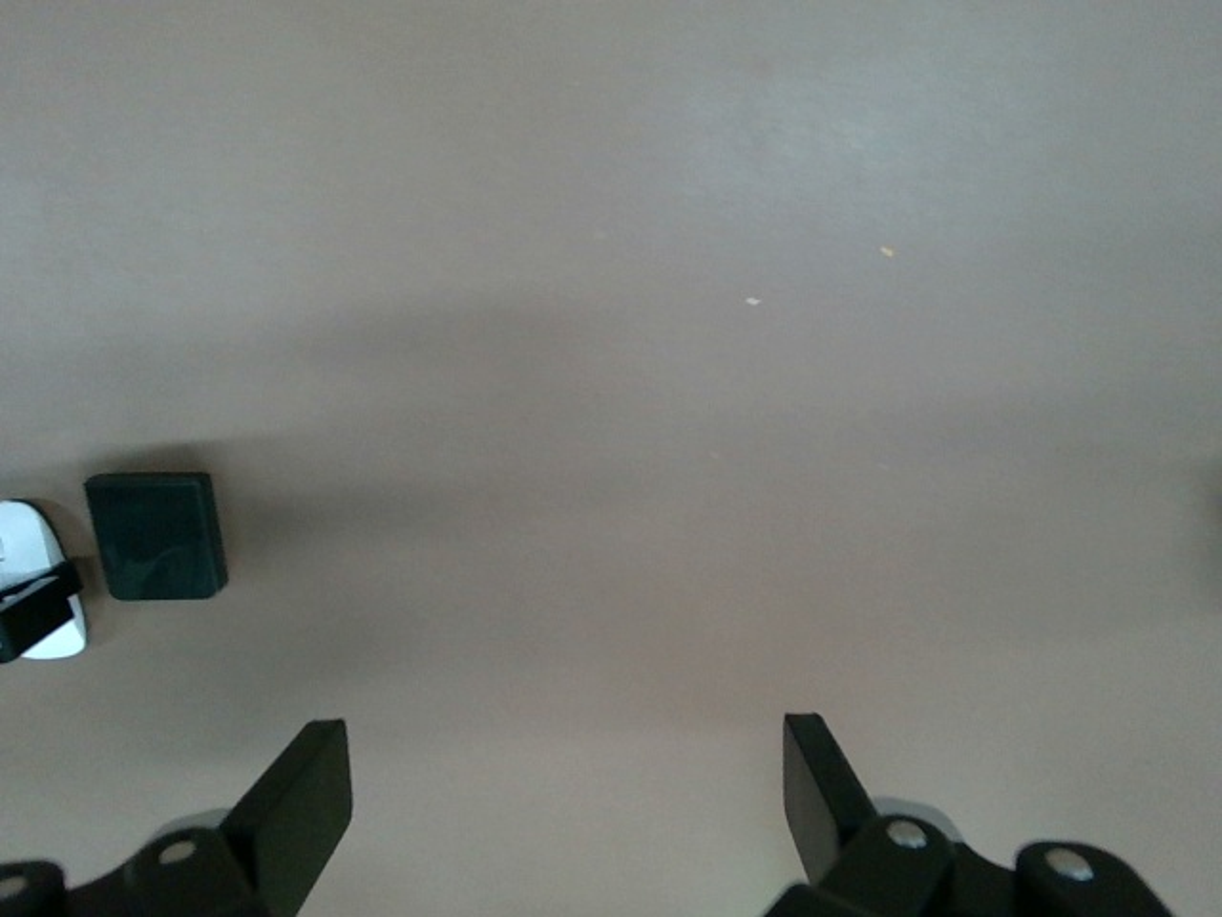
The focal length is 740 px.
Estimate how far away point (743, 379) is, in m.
0.45
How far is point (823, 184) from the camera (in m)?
0.42
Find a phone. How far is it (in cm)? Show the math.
Location: (157, 535)
Edge pixels: (97, 541), (220, 530)
Apparent size = sqrt((220 - 97)^2 + (541 - 530)^2) = 123 px
True size: about 7.5 cm
Depth = focal length * true size / apparent size = 740 * 7.5 / 123 = 45.1 cm
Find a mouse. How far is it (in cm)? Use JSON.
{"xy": [21, 541], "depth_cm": 46.3}
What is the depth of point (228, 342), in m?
0.45
